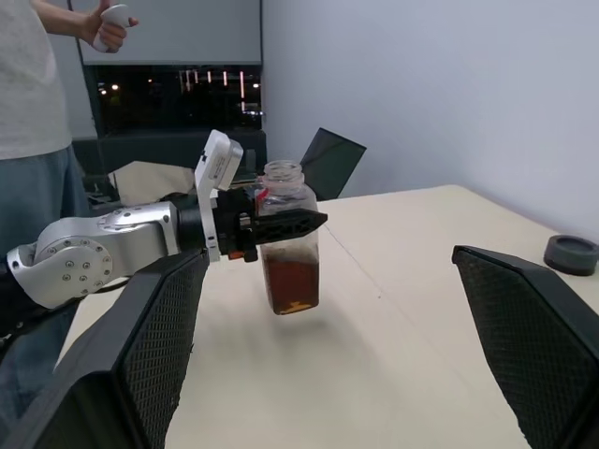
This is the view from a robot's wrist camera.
[request] Along the viewing direction, how far away is the spot at pixel (114, 386)? Round it.
[reply] Roughly 6 centimetres.
[request] Work out how far the person @ (36, 94) is from the camera's viewpoint. Round it.
[reply] Roughly 72 centimetres.
[request] I'm wondering how far the spot at pixel (21, 19) is from the spot at pixel (34, 193). Round it.
[reply] Roughly 33 centimetres.
[request] How far back from the lens is the spot at pixel (21, 19)? Round it.
[reply] Roughly 70 centimetres.
[request] At what distance from the camera does the spot at pixel (331, 433) appear? Round it.
[reply] Roughly 30 centimetres.
